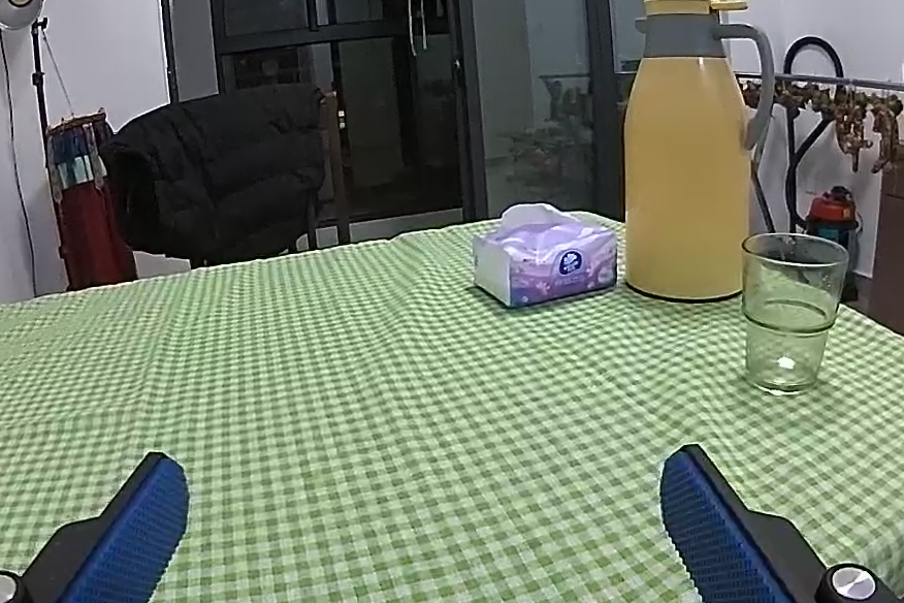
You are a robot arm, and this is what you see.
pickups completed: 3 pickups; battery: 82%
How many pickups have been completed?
3 pickups
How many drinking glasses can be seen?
There is one drinking glass.
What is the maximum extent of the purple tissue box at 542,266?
154 mm
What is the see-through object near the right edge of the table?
It is a clear drinking glass.
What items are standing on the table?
Tissue pack, thermos jug, drinking glass
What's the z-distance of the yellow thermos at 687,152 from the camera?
573 mm
